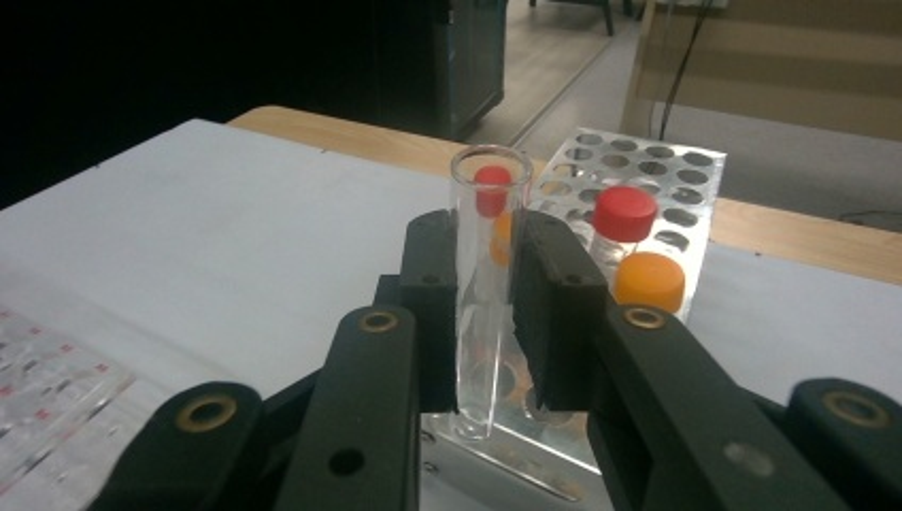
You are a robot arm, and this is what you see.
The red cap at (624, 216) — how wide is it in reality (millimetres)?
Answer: 24 mm
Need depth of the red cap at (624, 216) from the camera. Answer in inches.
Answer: 7.9 in
